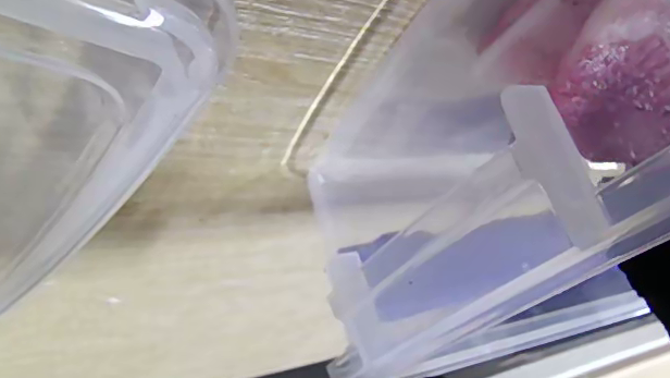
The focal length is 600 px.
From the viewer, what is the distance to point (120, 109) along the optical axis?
0.129 m

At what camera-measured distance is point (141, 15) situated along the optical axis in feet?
0.353

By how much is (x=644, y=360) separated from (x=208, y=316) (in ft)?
2.376

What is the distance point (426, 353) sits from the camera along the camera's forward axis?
0.112 m

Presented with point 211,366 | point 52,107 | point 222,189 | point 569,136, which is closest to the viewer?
point 569,136

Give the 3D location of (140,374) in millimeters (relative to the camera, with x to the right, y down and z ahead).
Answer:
(-119, 114, 364)

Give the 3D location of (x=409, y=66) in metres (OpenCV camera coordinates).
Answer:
(0.018, -0.029, 0.144)

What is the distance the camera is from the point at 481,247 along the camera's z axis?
0.311ft

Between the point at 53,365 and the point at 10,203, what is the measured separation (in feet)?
0.565

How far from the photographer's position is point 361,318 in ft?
0.388

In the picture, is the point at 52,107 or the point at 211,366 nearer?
the point at 52,107

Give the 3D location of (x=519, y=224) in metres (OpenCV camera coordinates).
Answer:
(0.029, 0.006, 0.092)

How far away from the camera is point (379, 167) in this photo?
0.158 m

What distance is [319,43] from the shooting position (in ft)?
0.438

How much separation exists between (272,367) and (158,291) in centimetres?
27.0

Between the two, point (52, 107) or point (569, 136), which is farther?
point (52, 107)

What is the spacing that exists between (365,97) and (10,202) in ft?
0.300

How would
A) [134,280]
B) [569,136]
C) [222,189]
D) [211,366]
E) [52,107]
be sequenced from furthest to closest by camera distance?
[211,366] > [134,280] > [222,189] > [52,107] > [569,136]

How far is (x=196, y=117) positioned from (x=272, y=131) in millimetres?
24

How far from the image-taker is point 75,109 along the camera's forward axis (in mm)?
125

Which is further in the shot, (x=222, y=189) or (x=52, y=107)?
(x=222, y=189)

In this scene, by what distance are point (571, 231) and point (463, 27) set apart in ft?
0.201

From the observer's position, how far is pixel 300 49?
0.439 ft
